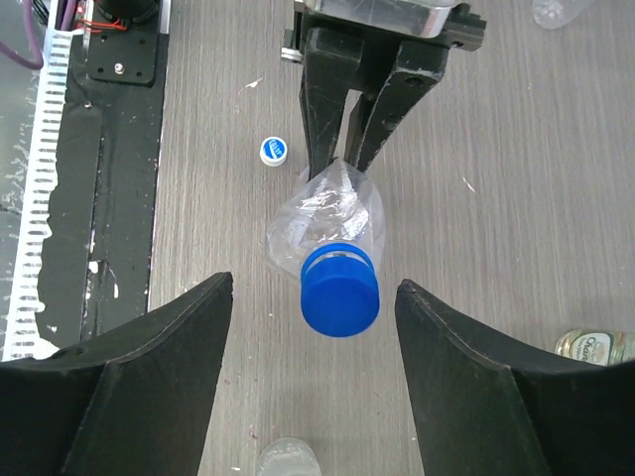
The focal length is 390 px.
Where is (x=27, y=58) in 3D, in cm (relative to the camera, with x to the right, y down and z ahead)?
(-31.6, -19.5, 41.7)

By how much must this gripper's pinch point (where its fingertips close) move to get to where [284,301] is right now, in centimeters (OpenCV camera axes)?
(-3.5, 5.3, 27.8)

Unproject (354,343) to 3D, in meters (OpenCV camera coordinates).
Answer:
(0.040, 0.118, 0.434)

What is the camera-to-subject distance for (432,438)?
0.326ft

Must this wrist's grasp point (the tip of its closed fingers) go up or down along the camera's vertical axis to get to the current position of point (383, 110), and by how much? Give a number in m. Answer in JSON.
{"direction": "up", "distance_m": 0.079}

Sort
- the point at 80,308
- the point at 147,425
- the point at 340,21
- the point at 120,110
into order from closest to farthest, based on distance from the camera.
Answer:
the point at 147,425 → the point at 340,21 → the point at 80,308 → the point at 120,110

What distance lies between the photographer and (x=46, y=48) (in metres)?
0.422

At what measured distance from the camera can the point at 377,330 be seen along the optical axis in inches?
17.36

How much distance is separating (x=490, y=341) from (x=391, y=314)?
372 mm

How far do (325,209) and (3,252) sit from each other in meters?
0.372

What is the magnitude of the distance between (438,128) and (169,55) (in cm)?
33.7

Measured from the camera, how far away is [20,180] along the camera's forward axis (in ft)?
1.299

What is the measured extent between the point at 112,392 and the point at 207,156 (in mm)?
401

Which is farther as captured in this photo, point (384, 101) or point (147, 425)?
point (384, 101)

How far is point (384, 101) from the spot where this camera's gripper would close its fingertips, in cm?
9.2

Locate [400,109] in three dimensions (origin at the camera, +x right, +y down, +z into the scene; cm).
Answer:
(3.8, -6.1, 18.3)

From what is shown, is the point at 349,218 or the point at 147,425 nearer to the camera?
the point at 147,425

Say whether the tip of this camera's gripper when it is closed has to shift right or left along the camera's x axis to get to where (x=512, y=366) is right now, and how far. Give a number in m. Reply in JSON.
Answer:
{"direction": "right", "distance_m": 0.036}

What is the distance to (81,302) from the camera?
388 mm

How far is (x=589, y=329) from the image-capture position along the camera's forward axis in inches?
17.75

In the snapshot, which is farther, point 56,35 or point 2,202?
point 56,35

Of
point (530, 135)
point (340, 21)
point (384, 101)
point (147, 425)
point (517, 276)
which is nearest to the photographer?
point (147, 425)

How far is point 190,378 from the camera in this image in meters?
0.102

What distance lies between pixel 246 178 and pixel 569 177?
0.426 meters

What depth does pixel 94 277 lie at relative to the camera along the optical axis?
397mm

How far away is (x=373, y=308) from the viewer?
0.463ft

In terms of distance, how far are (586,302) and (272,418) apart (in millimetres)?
417
